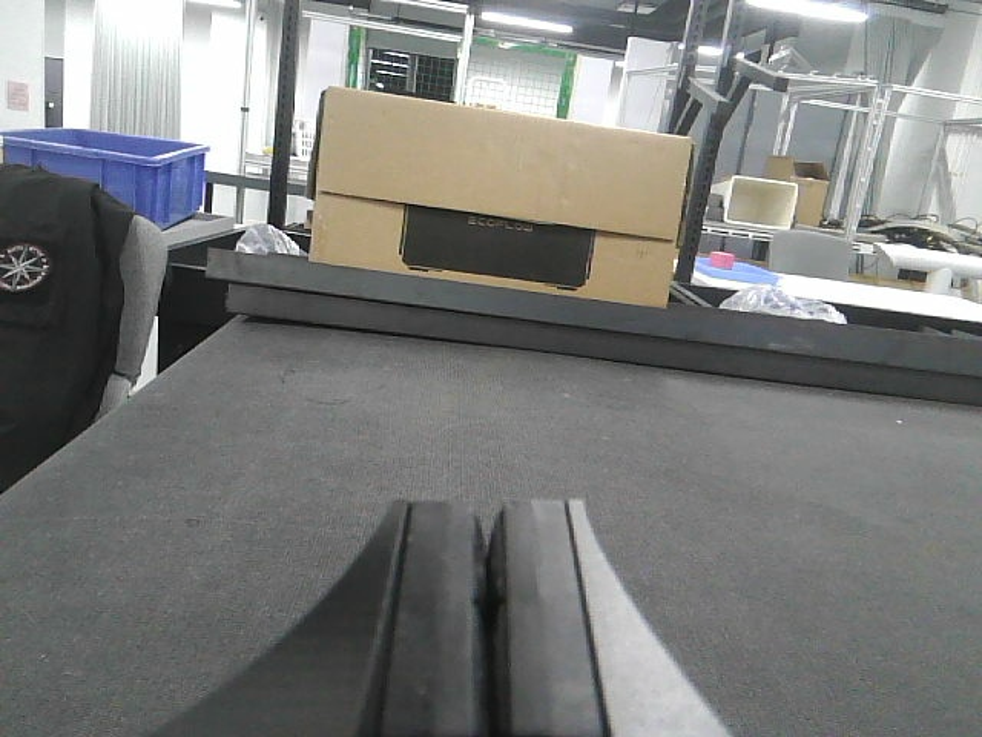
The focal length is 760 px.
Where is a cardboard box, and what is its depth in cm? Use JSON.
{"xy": [438, 191], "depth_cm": 90.9}
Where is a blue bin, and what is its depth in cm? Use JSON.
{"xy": [155, 175], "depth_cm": 138.3}
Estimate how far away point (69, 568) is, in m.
0.409
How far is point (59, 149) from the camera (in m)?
1.311
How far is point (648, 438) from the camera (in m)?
0.701
